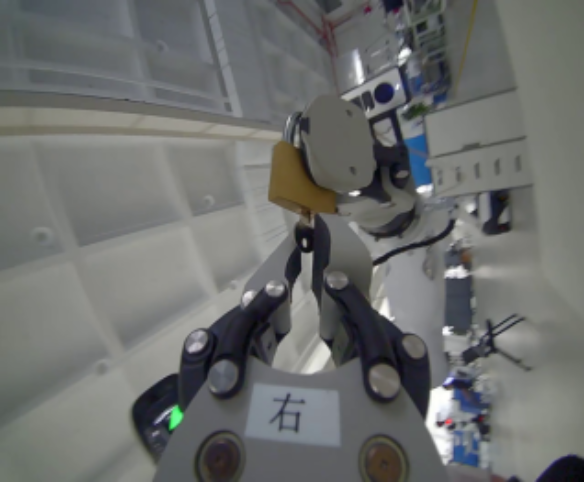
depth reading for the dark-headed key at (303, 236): 0.12 m
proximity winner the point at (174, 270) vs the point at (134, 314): the point at (134, 314)
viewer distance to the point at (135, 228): 2.27 m
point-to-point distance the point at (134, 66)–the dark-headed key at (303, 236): 3.45 m
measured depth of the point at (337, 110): 0.13 m
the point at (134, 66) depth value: 2.35 m
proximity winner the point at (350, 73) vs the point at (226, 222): the point at (226, 222)
